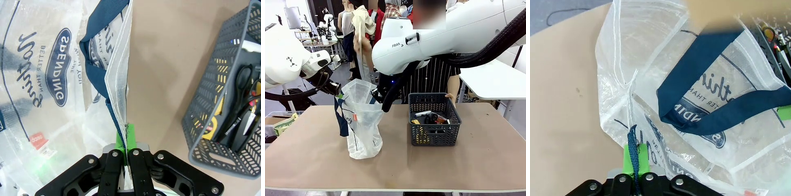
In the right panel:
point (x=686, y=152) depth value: 31.7 cm
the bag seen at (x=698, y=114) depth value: 26.6 cm
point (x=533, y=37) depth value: 35.2 cm
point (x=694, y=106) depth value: 26.0 cm
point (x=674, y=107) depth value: 26.7 cm
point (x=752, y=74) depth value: 20.4 cm
